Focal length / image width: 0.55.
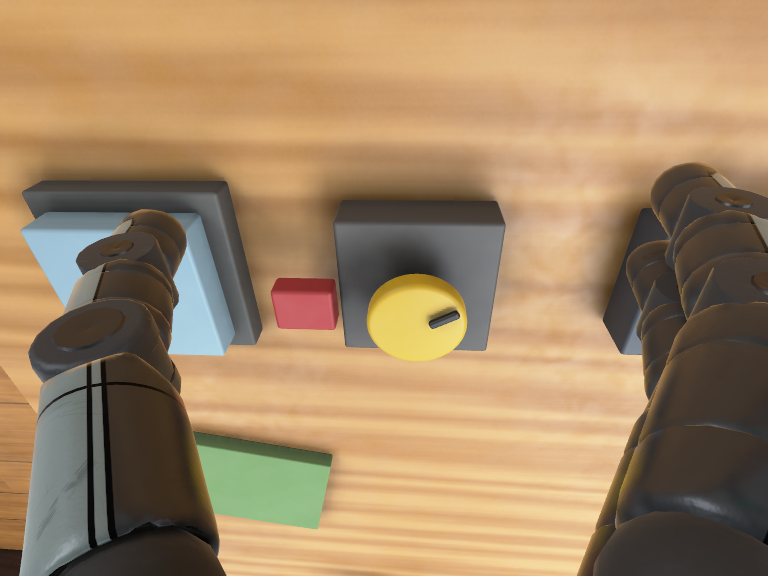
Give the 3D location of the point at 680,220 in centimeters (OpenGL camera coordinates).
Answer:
(6.6, 1.5, -9.7)

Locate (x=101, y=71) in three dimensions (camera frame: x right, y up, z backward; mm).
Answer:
(-190, 146, -291)

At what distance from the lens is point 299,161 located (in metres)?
0.319

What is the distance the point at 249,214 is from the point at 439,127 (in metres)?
0.162

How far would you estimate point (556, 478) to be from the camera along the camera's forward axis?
53.1 centimetres

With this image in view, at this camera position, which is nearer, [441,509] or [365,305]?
[365,305]

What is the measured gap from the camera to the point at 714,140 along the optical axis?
0.292 meters

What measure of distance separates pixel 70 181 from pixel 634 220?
0.434m

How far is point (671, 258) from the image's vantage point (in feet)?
0.328

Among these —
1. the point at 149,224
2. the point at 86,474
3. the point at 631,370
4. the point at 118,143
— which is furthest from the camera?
the point at 631,370

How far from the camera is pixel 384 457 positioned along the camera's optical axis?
0.528 meters

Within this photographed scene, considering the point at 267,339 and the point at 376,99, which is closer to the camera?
the point at 376,99

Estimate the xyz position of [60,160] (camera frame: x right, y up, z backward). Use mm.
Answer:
(-246, 97, -330)

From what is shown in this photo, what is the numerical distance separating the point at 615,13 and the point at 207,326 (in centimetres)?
34.9

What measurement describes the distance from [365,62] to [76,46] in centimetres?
19.0

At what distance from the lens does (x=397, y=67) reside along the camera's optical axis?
279mm

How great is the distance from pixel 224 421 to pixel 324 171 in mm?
336

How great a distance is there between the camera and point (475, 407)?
1.524 ft

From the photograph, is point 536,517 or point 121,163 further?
point 536,517

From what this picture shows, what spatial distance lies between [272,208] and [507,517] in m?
0.519

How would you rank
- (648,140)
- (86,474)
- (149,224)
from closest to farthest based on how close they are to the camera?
(86,474)
(149,224)
(648,140)

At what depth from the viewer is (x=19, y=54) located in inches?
11.34

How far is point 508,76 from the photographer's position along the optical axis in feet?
0.911
